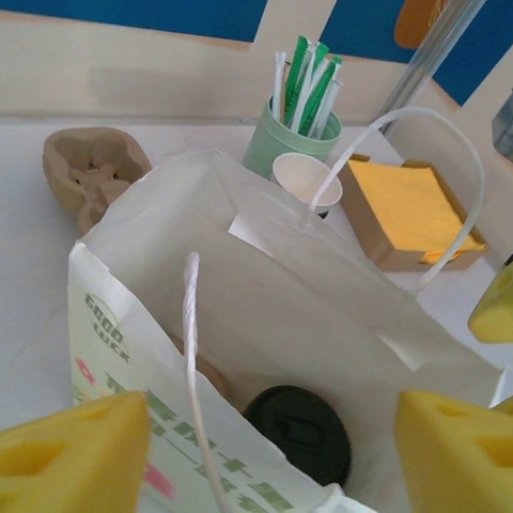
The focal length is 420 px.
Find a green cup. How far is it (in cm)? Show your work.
Pixel: (275, 139)
Endpoints: (257, 127), (328, 157)
Span in pixels = sqrt((328 - 257)^2 + (157 - 127)^2) = 77 px
True span: about 9.8 cm
Distance from the camera = focal length * true span / span in pixels = 420 * 9.8 / 77 = 53.5 cm
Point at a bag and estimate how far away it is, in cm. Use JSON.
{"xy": [298, 310], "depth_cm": 30.4}
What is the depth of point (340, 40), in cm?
74.4
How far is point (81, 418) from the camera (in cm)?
7.8
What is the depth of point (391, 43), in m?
0.802
